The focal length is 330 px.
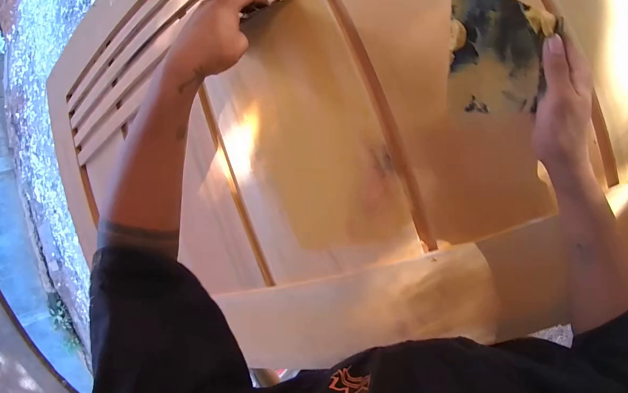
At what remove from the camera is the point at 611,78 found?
0.21 metres

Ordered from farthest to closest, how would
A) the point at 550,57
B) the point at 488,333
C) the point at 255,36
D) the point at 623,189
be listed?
the point at 255,36 > the point at 488,333 > the point at 623,189 > the point at 550,57

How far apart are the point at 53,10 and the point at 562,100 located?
15.841 ft

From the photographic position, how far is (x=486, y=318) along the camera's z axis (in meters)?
0.31

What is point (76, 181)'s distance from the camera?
0.63 meters

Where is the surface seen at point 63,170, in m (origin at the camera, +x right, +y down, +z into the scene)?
(-0.639, -0.052, 0.656)

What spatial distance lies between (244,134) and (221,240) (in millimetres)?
159

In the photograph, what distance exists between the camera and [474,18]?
0.21m

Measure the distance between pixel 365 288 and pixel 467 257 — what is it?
12.3cm

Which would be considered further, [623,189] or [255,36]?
[255,36]

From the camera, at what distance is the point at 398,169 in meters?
0.34

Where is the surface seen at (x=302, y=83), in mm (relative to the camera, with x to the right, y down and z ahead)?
(-13, -127, 357)

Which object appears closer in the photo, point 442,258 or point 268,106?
point 442,258

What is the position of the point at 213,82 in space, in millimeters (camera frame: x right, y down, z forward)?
(-137, -152, 412)

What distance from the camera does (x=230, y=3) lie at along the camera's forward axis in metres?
0.27

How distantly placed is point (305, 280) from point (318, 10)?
328 mm

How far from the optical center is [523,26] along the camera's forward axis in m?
0.20

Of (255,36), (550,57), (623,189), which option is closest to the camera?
(550,57)

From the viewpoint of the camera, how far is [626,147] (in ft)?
0.71

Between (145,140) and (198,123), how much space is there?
0.21 meters

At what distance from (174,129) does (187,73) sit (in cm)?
4.8

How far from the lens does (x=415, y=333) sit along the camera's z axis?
1.152ft
